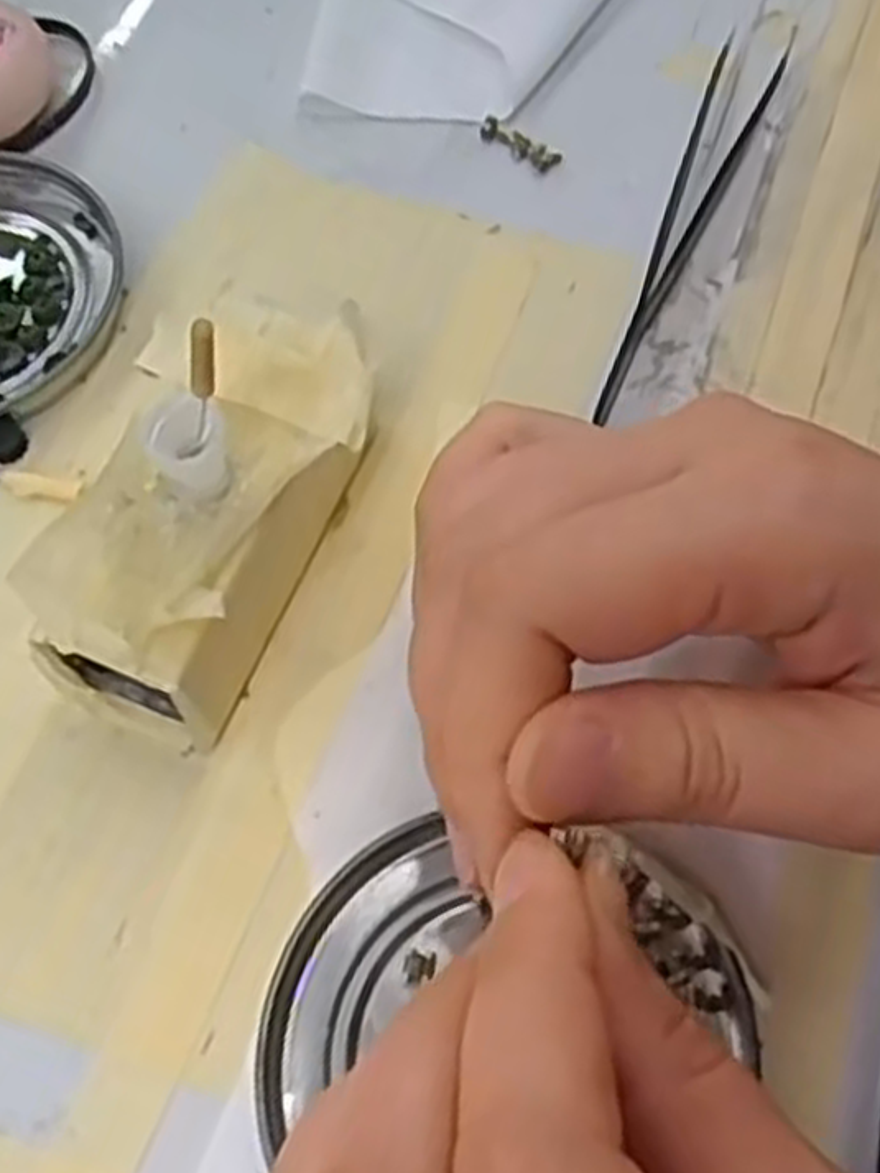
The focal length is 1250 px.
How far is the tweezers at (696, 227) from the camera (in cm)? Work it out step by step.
Opposite edges: (790, 40), (603, 425)
Physical size across the line of sight ≈ 10.4 cm
Size in the image = sqrt((790 - 603)^2 + (425 - 40)^2) = 428 px
Depth = focal length * physical size / size in the image = 1250 * 10.4 / 428 = 30.4 cm
